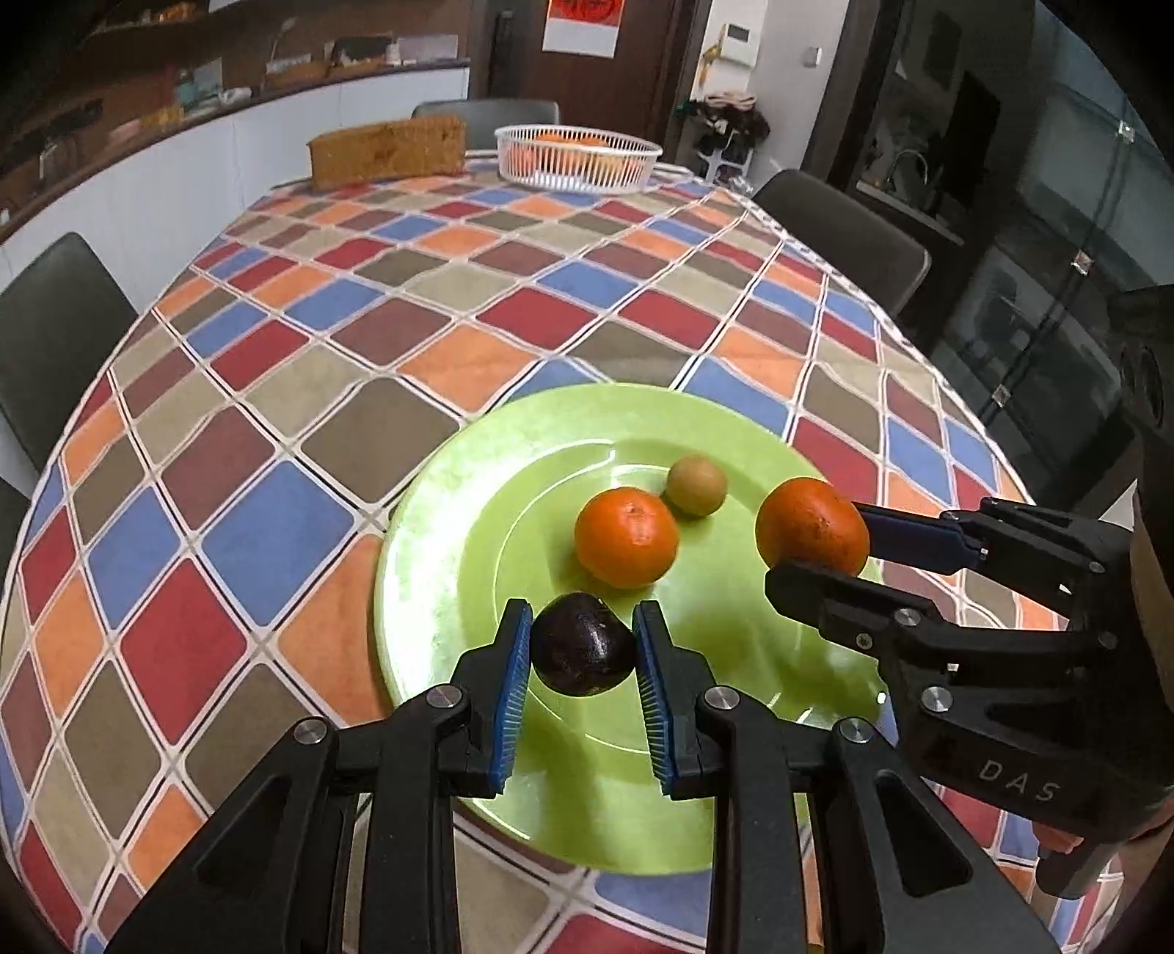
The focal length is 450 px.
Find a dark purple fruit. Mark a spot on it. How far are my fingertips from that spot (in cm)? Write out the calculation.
Where the fingertips would meet: pixel (581, 616), depth ~ 13.1 cm
Dark purple fruit: pixel (580, 647), depth ~ 10.5 cm
Ahead = object depth - fingertip depth = 10.5 - 13.1 = -2.6 cm
Right of the fingertips ~ 0.0 cm
Down from the fingertips ~ 0.1 cm
Distance = sqrt(ahead**2 + right**2 + down**2) = sqrt((-2.6)**2 + 0.0**2 + 0.1**2) = 2.6 cm
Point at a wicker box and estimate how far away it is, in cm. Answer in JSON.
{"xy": [409, 147], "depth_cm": 49.5}
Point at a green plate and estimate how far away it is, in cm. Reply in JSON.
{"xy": [483, 525], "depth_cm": 17.9}
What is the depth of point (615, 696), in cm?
15.3
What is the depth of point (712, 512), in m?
0.199
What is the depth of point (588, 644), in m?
0.105
